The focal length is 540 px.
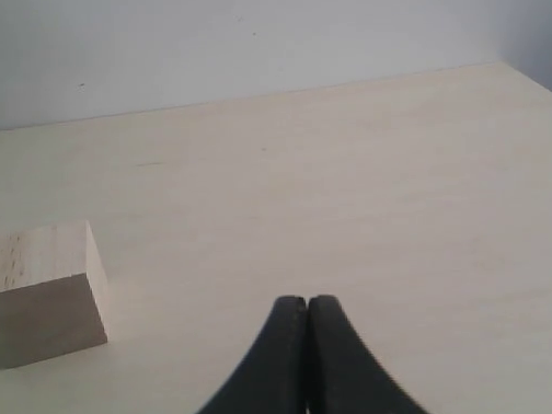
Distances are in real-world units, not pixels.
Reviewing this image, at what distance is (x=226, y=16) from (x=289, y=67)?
0.100 metres

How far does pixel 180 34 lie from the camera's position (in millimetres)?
631

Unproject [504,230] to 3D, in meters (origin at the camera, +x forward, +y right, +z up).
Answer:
(0.422, 0.181, -0.019)

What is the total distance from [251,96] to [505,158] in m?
0.321

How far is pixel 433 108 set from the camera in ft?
2.026

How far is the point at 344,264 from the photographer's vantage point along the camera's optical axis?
1.330 ft

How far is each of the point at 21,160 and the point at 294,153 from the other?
290 millimetres

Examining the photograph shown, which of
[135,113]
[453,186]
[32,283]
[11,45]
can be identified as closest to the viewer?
[32,283]

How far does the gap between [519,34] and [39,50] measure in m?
0.593

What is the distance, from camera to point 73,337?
13.89 inches

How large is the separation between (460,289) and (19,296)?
0.918 feet

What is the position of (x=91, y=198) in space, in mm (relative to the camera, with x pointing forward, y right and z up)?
(515, -172, 8)

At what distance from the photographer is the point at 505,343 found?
0.332m

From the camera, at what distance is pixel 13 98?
64.7cm

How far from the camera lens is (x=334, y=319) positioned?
0.339 feet

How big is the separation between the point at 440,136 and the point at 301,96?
19.2cm

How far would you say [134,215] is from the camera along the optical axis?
487 millimetres

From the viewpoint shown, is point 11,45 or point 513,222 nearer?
point 513,222

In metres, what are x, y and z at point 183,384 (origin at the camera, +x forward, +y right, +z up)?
(0.332, -0.055, -0.106)

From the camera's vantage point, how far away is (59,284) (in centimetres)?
32.8

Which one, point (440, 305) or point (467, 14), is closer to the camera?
point (440, 305)

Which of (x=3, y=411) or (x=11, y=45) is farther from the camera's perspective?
(x=11, y=45)

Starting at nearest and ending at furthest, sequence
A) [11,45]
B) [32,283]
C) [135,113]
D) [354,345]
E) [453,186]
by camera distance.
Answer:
[354,345]
[32,283]
[453,186]
[11,45]
[135,113]
